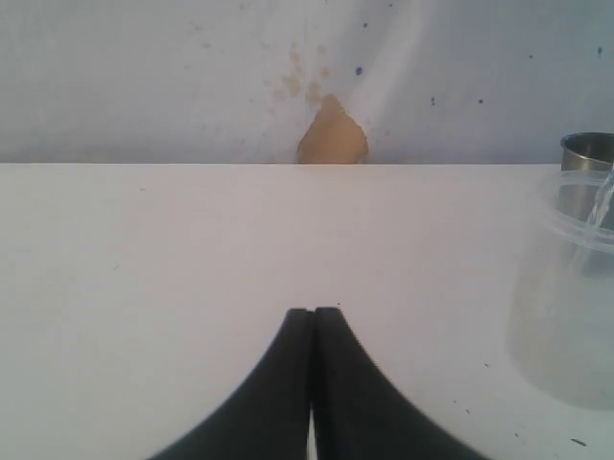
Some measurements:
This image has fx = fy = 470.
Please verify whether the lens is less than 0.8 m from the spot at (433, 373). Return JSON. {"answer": true}
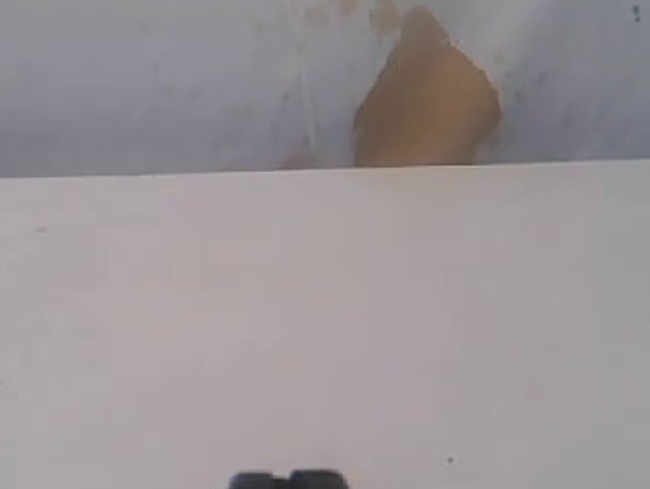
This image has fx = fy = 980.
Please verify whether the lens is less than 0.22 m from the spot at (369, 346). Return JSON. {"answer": false}
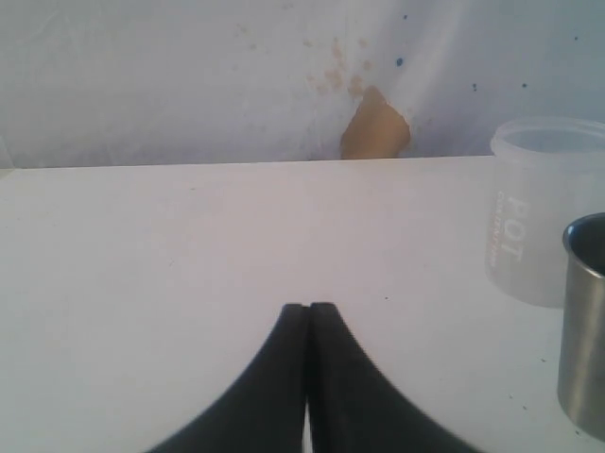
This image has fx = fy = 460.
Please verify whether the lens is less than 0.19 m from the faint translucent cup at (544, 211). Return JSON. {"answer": false}
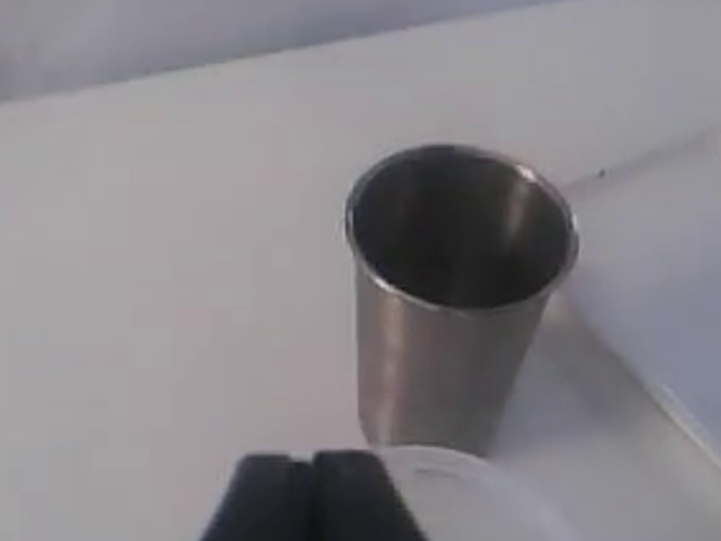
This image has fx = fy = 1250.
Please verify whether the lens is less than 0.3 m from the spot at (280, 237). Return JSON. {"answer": false}
